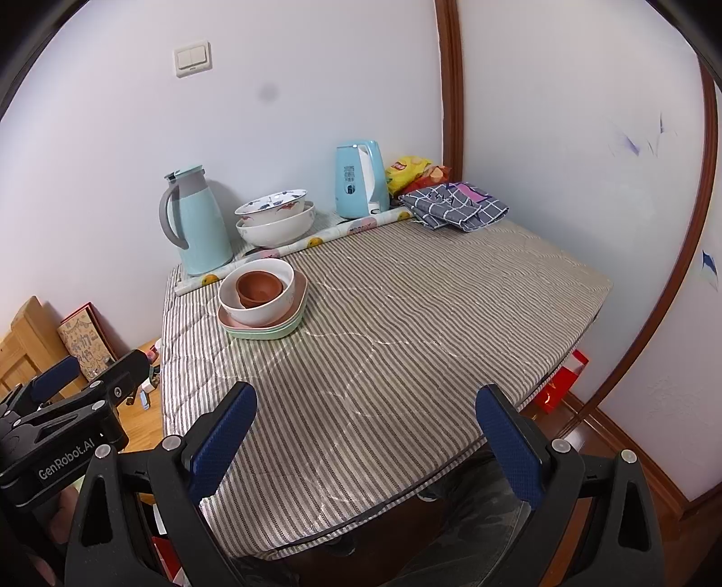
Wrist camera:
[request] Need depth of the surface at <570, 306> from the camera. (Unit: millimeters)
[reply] Approximately 421 millimeters.
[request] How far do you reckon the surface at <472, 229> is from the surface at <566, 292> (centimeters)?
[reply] Approximately 29.2 centimeters.
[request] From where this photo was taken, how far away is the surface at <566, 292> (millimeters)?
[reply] Approximately 450 millimeters.
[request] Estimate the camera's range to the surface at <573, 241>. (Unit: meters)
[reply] Approximately 0.629 meters.
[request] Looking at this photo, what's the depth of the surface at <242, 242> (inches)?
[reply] Approximately 26.1 inches.
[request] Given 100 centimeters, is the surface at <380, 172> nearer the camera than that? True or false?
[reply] True.
